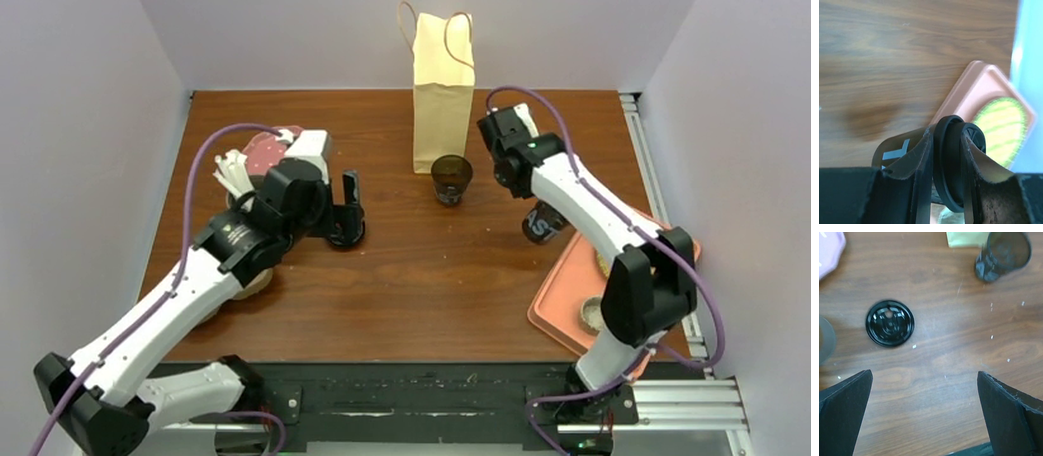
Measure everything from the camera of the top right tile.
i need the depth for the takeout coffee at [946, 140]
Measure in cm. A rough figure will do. Around 14 cm.
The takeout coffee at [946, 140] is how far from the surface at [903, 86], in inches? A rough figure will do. Close to 7 in.
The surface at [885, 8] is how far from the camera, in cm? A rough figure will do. Looks like 25 cm.
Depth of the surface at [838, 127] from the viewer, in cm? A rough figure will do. Approximately 26 cm.
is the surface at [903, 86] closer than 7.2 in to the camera nope
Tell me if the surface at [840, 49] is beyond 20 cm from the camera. yep
